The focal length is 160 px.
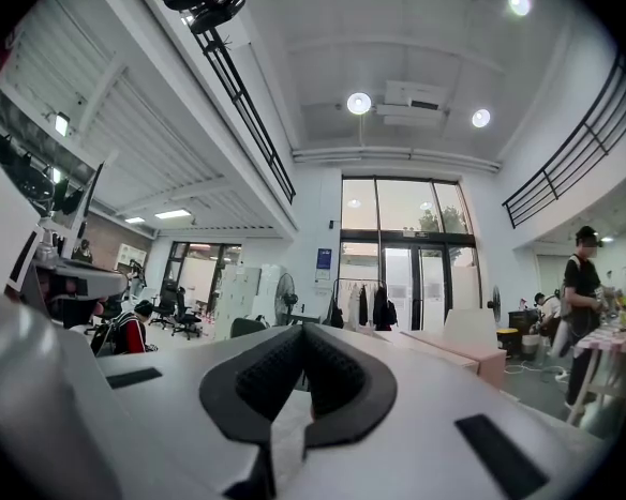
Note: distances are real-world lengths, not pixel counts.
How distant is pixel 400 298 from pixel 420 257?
1.073 metres

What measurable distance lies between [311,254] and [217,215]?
237.4 centimetres

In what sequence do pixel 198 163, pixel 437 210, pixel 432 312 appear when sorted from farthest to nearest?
1. pixel 437 210
2. pixel 432 312
3. pixel 198 163

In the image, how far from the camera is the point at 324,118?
372.2cm

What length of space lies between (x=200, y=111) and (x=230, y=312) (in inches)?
131.35

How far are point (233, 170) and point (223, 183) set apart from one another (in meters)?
0.522

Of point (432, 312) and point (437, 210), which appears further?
point (437, 210)

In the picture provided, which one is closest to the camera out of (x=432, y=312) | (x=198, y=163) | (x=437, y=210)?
(x=198, y=163)

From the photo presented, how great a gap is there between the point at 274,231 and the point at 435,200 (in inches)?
170.13

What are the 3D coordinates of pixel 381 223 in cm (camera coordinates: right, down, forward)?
(166.4, -64.6, 376.8)

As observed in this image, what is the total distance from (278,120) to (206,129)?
2.804m

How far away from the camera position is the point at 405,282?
129.63 inches

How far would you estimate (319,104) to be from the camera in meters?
3.347

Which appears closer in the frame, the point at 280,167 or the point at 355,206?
the point at 280,167

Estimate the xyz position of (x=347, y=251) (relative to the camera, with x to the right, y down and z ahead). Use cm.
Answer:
(80.7, 2.7, 370.3)

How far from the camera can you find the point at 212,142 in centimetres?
123.9

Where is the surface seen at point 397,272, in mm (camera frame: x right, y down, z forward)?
(1876, 509, 3391)

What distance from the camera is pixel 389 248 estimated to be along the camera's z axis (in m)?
3.572

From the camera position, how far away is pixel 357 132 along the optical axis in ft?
13.037

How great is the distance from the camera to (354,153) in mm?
3823

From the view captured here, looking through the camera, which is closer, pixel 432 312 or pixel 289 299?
pixel 289 299

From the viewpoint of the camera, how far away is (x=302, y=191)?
4128 millimetres

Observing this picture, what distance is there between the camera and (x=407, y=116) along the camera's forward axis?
9.297 feet
